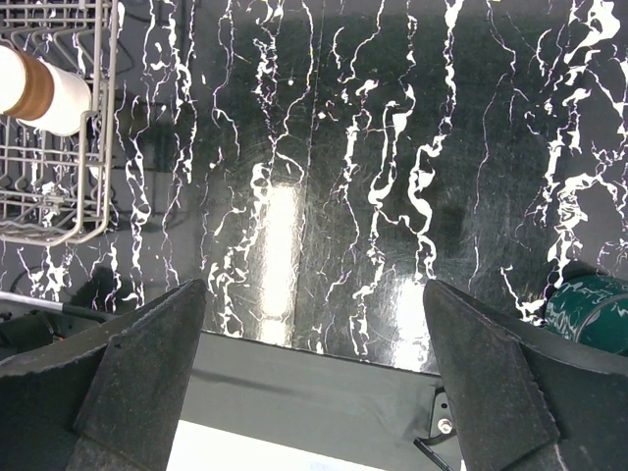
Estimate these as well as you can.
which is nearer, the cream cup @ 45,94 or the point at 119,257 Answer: the cream cup @ 45,94
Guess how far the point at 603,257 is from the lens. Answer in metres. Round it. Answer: 0.35 metres
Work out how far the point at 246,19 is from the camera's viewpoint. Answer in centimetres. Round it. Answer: 41 centimetres
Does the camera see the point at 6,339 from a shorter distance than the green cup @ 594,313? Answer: no
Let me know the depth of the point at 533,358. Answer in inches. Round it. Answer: 3 inches
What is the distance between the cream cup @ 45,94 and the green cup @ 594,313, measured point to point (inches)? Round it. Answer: 22 inches
